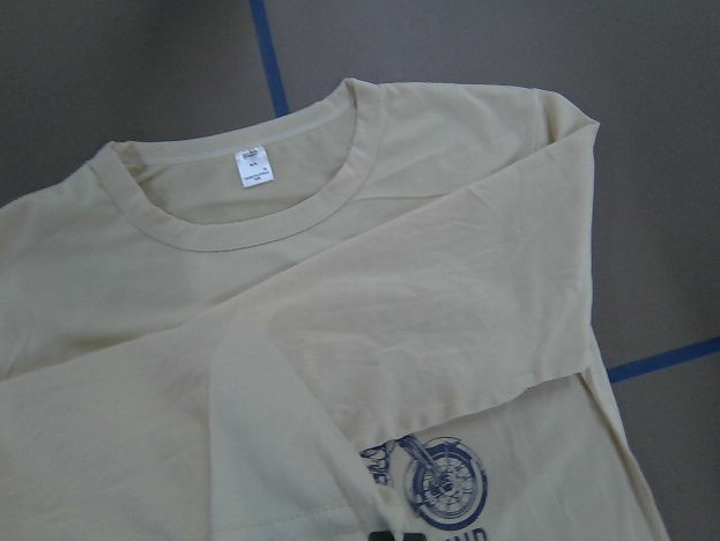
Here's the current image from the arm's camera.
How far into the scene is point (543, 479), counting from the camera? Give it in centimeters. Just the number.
32.5
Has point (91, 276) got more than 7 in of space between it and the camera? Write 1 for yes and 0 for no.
1
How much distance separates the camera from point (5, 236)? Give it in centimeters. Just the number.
33.0
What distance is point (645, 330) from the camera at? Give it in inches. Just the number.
14.0
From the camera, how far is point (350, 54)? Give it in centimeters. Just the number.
36.7
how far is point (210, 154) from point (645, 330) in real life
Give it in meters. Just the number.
0.308
